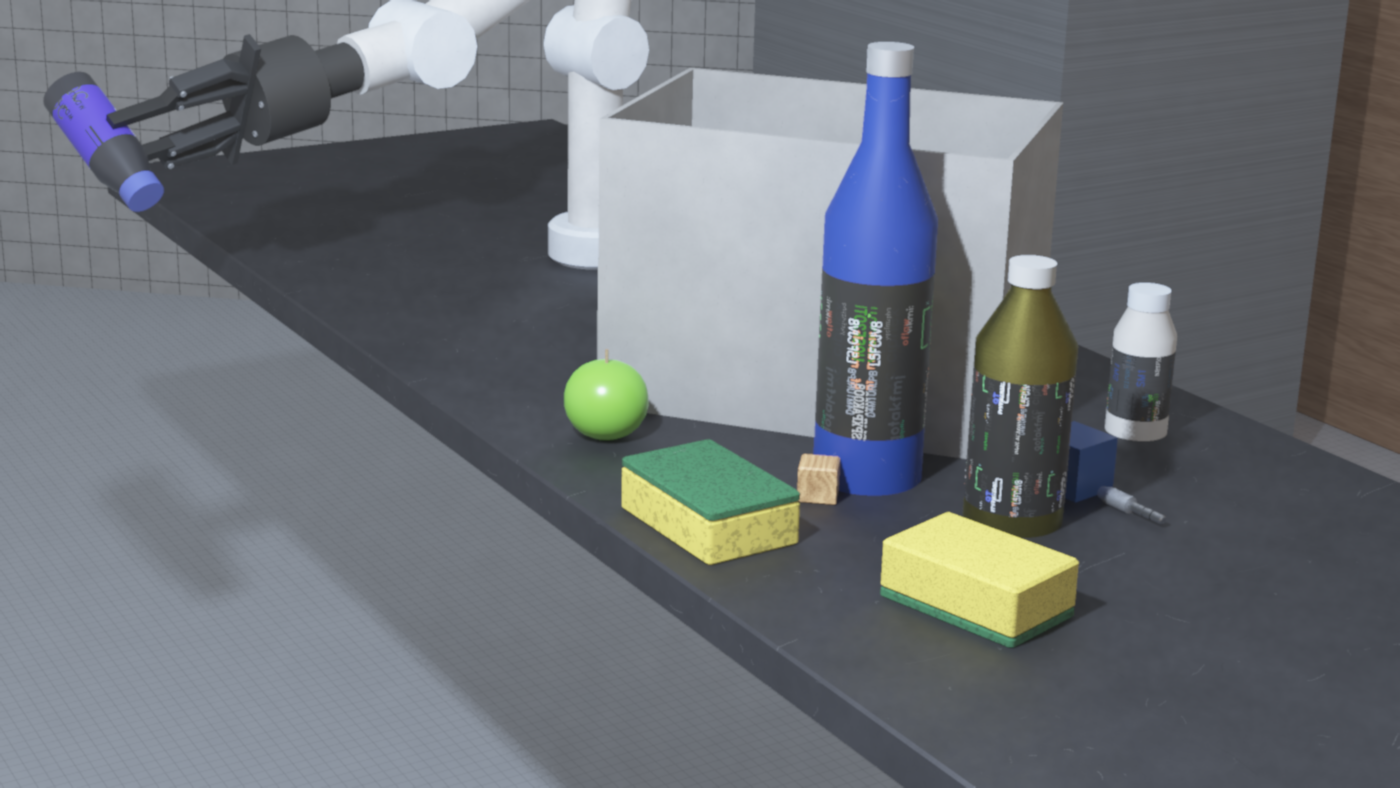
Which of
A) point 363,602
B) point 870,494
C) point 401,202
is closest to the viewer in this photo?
point 870,494

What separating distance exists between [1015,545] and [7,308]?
3.090 m

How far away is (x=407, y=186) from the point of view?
2.208 meters

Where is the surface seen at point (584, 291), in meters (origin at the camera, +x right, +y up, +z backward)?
(-0.101, 0.090, -1.886)

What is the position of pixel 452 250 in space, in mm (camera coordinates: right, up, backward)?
(-230, 133, -1995)

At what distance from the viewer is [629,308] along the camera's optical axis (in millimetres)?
1583

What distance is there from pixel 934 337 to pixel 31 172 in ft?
9.684

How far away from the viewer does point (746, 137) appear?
151.0 centimetres

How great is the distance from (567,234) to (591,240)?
0.023 meters

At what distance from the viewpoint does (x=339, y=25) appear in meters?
3.874

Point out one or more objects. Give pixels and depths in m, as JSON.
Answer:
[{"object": "bottle", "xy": [102, 141], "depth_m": 1.620}]

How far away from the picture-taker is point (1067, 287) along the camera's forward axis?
2.989 metres

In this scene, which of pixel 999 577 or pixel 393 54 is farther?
pixel 393 54

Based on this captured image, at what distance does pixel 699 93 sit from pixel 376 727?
43.86 inches

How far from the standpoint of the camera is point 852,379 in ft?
4.730

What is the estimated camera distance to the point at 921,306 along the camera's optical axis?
1433 mm

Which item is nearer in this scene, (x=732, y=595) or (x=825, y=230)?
(x=732, y=595)

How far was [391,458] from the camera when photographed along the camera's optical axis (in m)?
3.350
